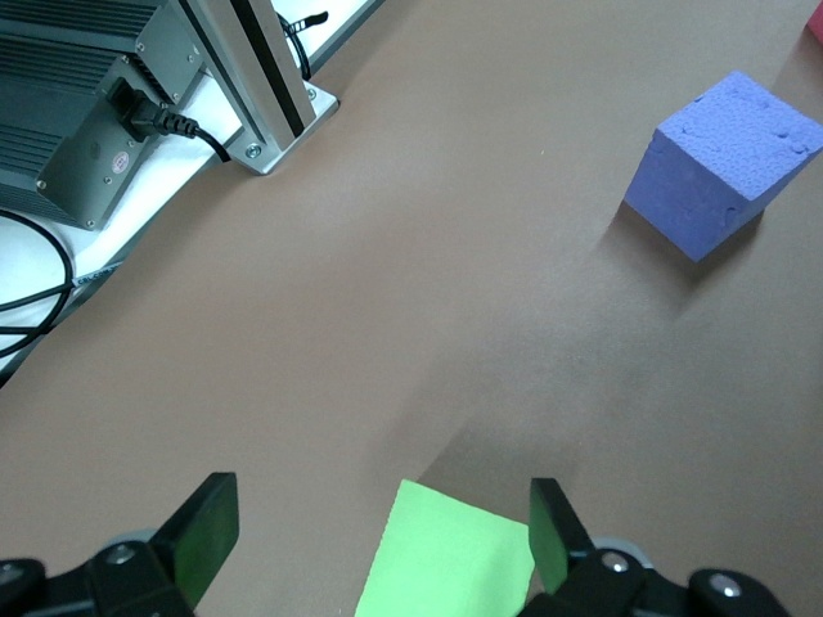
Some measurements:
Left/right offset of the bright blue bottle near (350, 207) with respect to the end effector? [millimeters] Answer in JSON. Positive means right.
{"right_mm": null}
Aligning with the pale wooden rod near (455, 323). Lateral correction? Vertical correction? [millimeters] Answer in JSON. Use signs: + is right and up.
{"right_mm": null, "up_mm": null}
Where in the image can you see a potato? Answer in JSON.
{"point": null}
